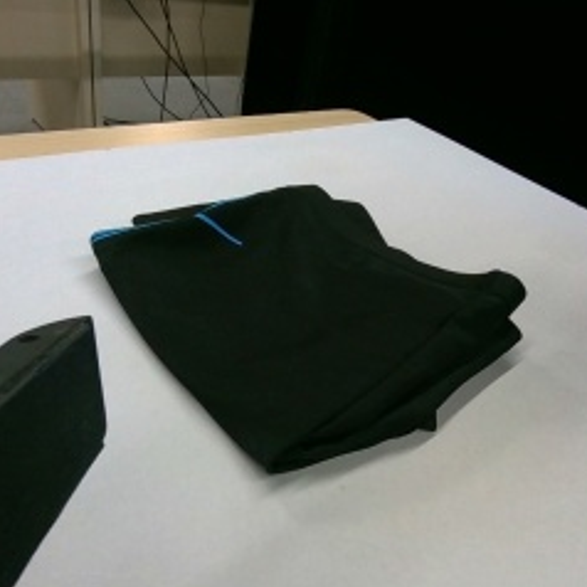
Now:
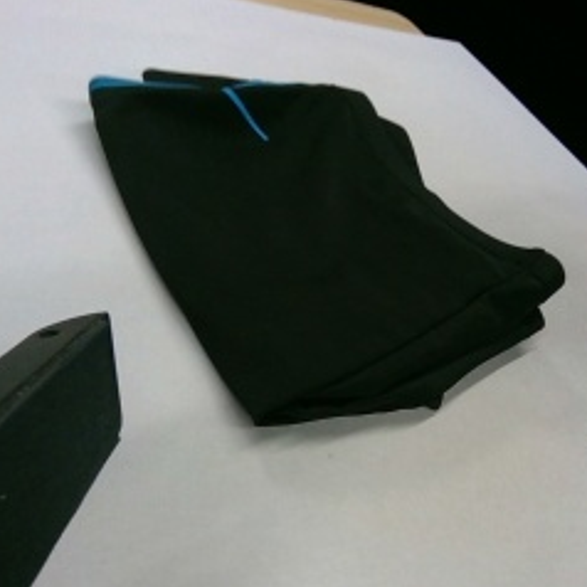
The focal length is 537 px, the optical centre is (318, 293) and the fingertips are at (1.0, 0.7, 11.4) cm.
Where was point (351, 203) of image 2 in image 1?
[321, 276]
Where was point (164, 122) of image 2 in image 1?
[153, 253]
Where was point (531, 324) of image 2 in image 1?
[508, 337]
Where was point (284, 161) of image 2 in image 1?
[259, 257]
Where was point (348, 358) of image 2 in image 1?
[337, 401]
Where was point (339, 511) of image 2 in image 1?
[358, 532]
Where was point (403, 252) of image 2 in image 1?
[373, 304]
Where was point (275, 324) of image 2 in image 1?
[270, 388]
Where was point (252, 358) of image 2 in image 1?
[256, 420]
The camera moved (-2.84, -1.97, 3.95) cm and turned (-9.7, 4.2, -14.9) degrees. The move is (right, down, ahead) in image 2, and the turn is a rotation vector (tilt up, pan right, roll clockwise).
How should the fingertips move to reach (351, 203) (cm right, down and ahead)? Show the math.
Same point in image 1: (321, 276)
Lens distortion: small
Corrected for the turn = (321, 276) rotated by (9.7, -4.2, 14.9) degrees = (298, 181)
Parallax in x = 298 - 351 = -53 px
Pixels from centre = 298 - 318 = -20 px
Depth = (focal length * move right - pixels from centre * move ahead) / parallax = (537 * (-2.84) - (-20) * 3.95) / (-53) = (-1525.08 - (-79)) / (-53) = -1446.08 / (-53) = 27.3 cm
Right of the camera = (x - centre x) * depth / focal length = (351 - 318) * 27.3 / 537 = 1.7 cm
Down from the camera = (y - centre y) * depth / focal length = (203 - 293) * 27.3 / 537 = -4.6 cm
Offset = (right, down, depth) - fingertips = (1.7, -4.6, 27.3) - (1.0, 0.7, 11.4) = (0.7, -5.3, 15.9) cm
Between the fingers? no
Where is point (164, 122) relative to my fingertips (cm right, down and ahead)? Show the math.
Same point in image 1: (153, 253)
Lens distortion: small
Corrected for the turn = (153, 253) rotated by (9.7, -4.2, 14.9) degrees = (132, 109)
Parallax in x = 132 - 164 = -32 px
Pixels from centre = 132 - 318 = -186 px
Depth = (focal length * move right - pixels from centre * move ahead) / parallax = (537 * (-2.84) - (-186) * 3.95) / (-32) = (-1525.08 - (-734.7)) / (-32) = -790.38 / (-32) = 24.7 cm
Right of the camera = (x - centre x) * depth / focal length = (164 - 318) * 24.7 / 537 = -7.1 cm
Down from the camera = (y - centre y) * depth / focal length = (122 - 293) * 24.7 / 537 = -7.9 cm
Offset = (right, down, depth) - fingertips = (-7.1, -7.9, 24.7) - (1.0, 0.7, 11.4) = (-8.1, -8.6, 13.3) cm
Between the fingers? no
